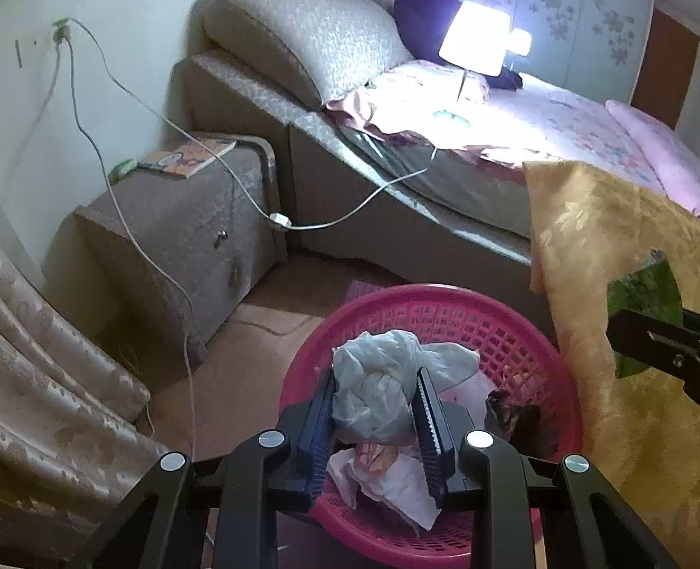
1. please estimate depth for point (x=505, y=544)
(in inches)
1.6 in
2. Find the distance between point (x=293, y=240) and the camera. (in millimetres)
1046 mm
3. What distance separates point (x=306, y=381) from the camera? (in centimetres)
21.2 cm
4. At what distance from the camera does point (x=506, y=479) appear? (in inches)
2.2 in
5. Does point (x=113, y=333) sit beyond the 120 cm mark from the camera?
no
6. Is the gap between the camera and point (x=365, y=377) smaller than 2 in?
no
